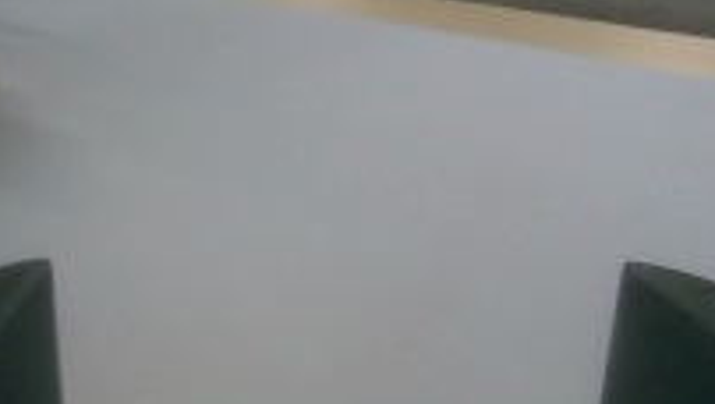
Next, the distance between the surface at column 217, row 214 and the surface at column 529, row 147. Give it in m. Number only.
0.161
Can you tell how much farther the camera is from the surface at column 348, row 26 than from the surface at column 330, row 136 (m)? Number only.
0.112
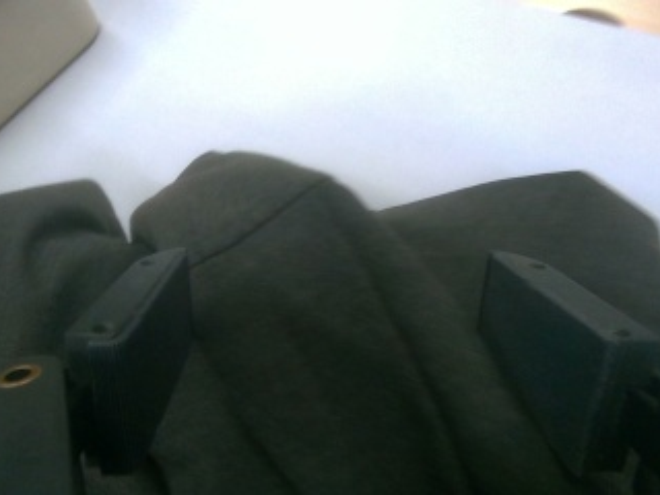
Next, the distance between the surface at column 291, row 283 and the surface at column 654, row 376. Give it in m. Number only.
0.116
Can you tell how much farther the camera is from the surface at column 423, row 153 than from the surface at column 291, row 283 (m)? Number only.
0.112
